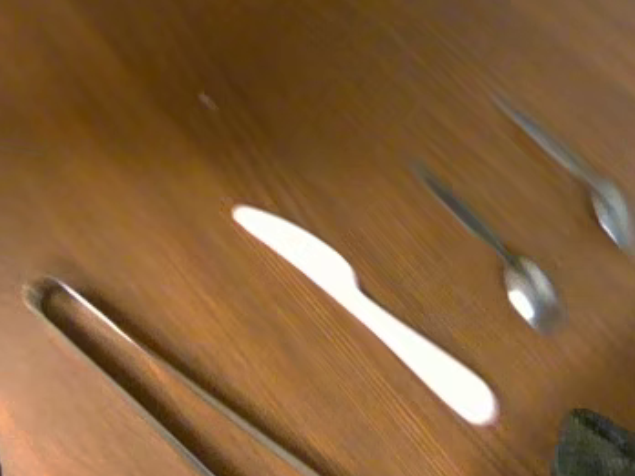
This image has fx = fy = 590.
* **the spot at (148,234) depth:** 344 mm.
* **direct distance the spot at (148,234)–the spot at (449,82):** 231 mm.
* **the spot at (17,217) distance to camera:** 341 mm.
